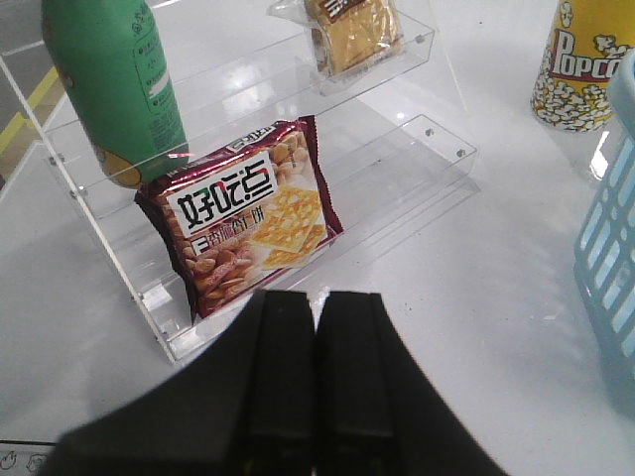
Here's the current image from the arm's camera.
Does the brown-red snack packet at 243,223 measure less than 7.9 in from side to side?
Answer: Yes.
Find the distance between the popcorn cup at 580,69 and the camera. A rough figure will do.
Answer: 50 cm from the camera.
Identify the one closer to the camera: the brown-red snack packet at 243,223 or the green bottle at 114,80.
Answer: The green bottle.
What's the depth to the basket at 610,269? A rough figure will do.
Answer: That's 36 cm.
